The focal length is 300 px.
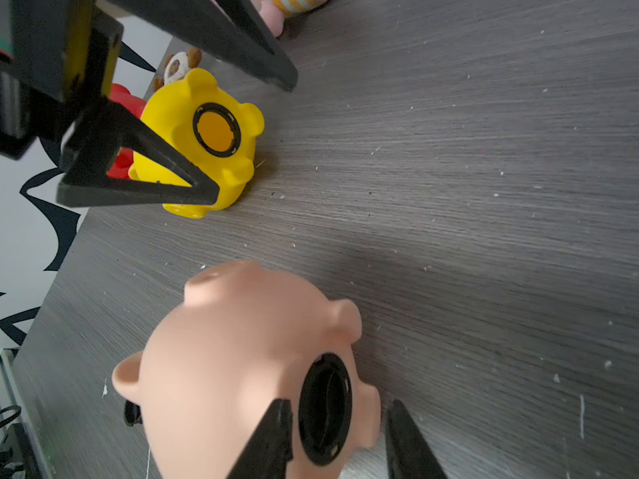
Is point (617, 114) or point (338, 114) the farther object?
point (338, 114)

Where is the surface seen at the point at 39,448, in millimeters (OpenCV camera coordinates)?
(-348, 245, 402)

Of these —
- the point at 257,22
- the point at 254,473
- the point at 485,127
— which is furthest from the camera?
the point at 485,127

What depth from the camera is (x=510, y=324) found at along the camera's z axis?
0.488 ft

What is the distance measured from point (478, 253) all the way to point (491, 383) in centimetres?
6.7

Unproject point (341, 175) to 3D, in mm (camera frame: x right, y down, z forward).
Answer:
(20, -51, 256)

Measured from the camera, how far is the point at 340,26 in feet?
1.087

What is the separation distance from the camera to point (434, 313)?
174 millimetres

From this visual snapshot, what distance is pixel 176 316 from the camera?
0.443 ft

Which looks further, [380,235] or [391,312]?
[380,235]

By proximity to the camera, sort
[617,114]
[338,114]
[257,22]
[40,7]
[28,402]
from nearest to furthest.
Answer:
[40,7], [257,22], [617,114], [338,114], [28,402]

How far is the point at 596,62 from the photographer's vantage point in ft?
0.541

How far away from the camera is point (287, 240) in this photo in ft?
0.881

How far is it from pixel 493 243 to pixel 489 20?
6.73 inches

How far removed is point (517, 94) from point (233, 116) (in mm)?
232

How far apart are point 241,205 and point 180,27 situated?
230 mm

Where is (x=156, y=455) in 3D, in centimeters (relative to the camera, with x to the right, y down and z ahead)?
(-6.0, 7.5, 11.5)

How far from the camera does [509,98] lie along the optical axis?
0.623ft

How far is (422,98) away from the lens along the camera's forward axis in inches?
9.14

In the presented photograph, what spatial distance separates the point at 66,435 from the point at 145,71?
0.612 meters

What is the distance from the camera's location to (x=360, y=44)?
300mm

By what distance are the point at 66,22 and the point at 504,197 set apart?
0.669ft

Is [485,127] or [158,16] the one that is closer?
[158,16]
